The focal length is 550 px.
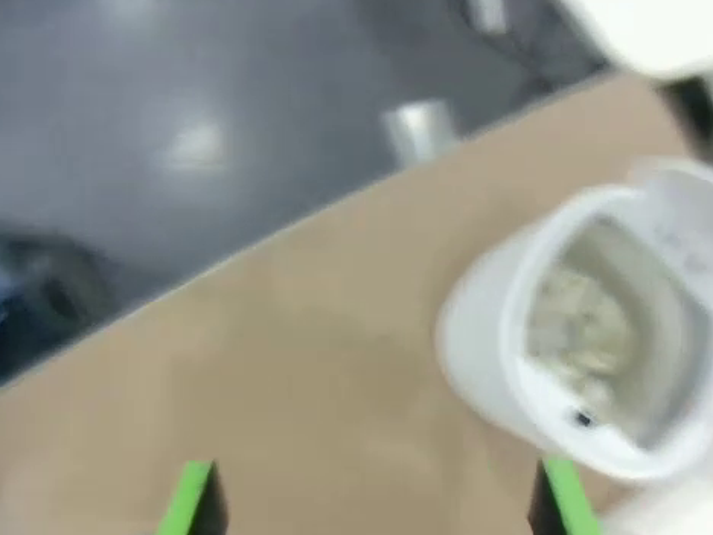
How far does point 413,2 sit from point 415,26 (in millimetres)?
85

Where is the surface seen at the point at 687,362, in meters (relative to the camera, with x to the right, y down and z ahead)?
(0.195, 0.053, 0.281)

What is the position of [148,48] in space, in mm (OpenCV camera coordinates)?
(-551, -584, 1317)

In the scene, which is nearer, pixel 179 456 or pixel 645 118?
pixel 179 456

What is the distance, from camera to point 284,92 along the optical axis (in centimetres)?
132.8

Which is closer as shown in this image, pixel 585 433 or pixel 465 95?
pixel 585 433

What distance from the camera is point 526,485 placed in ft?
1.18

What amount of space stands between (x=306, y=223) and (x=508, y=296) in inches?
6.75

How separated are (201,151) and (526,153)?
104.4 centimetres

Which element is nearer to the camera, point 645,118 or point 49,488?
point 49,488

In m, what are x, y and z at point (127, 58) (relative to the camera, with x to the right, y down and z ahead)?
(-0.607, -0.557, 1.309)

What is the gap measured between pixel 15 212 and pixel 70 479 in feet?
3.79

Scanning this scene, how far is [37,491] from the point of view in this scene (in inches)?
12.99

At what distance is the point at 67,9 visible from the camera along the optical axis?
131.5 cm

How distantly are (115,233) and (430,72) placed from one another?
0.88m

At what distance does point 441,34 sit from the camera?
139.0 cm

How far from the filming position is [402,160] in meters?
1.32

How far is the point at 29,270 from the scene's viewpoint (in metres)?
0.88

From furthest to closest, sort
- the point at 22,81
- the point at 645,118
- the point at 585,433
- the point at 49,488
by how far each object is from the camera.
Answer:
the point at 22,81
the point at 645,118
the point at 49,488
the point at 585,433

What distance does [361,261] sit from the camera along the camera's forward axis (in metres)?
0.37

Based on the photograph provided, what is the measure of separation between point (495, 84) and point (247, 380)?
124.9cm

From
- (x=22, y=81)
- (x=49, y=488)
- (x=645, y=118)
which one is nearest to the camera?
(x=49, y=488)

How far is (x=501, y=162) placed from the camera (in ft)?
1.28
